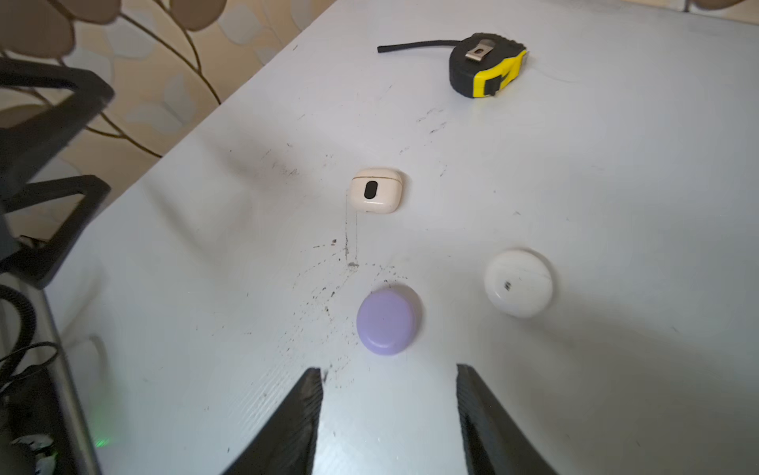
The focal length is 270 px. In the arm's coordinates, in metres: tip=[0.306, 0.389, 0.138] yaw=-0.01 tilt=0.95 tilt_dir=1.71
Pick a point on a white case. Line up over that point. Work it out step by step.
White case: pixel (518, 284)
Going straight down, the gripper lands at: (418, 382)
Error right in the picture ~ 0.083 m
Error up in the picture ~ 0.066 m
Picture right, in the arm's axes = (cos(yaw), sin(yaw)) = (cos(-0.01), sin(-0.01)) = (1.000, -0.010)
Picture up, in the arm's axes = (-sin(yaw), cos(yaw)) = (0.010, 1.000)
Move = error right * picture right + error up * picture up = 0.083 * (1.000, -0.010) + 0.066 * (0.010, 1.000) = (0.084, 0.065) m
New position = tip + move = (0.306, 0.389) + (0.084, 0.065) = (0.390, 0.454) m
Length of the move = sqrt(0.084**2 + 0.065**2) = 0.106 m
Lined up to begin with (within 0.02 m)? 0.106 >= 0.02, so no
